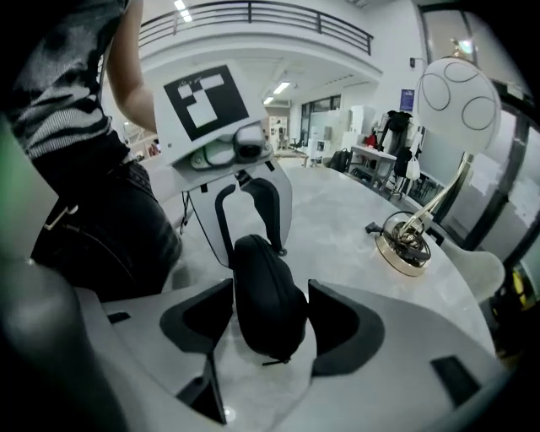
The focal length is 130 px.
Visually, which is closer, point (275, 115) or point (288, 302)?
point (288, 302)

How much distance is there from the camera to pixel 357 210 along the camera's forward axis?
32.7cm

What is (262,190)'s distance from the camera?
0.142m

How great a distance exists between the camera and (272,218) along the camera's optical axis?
0.480 ft

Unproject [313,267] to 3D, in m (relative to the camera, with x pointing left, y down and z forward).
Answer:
(-0.073, 0.079, 0.199)

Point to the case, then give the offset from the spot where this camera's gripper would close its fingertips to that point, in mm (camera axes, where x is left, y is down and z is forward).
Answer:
(268, 295), offset (-6, 6, -16)

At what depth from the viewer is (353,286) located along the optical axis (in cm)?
16.5

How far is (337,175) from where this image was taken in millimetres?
563

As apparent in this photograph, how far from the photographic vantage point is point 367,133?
2.030 metres

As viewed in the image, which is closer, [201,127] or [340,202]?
[201,127]

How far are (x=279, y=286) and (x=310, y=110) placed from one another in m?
5.339

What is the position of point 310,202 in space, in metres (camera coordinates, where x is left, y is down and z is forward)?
(-0.118, -0.051, 0.364)

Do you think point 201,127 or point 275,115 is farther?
point 275,115

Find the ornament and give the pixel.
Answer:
(403, 245)

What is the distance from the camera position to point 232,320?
0.136 meters

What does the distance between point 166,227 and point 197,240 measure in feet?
0.251

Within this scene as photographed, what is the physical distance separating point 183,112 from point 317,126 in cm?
483.0

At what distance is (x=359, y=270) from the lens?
0.186 m

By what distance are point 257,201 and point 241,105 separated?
11.1cm
